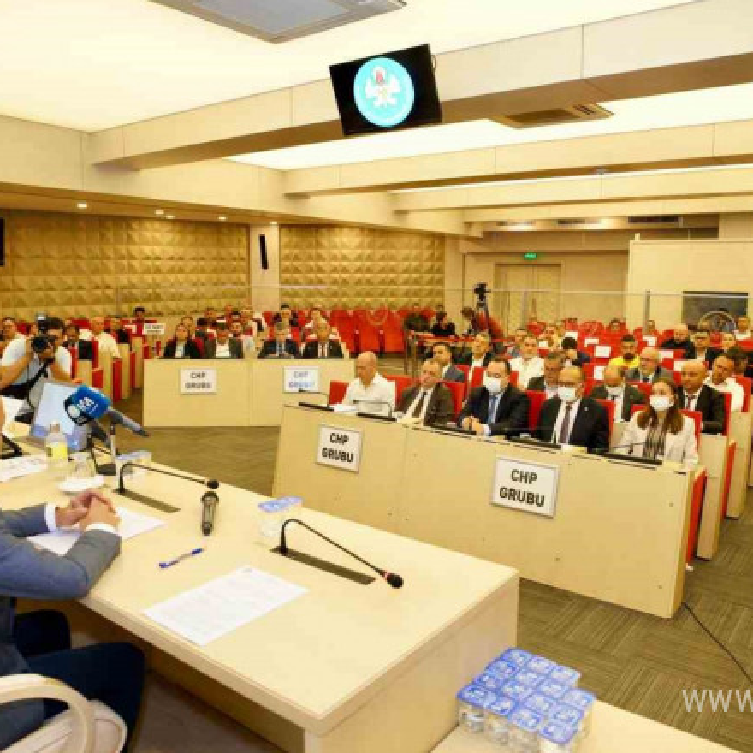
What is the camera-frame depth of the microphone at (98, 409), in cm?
292.6
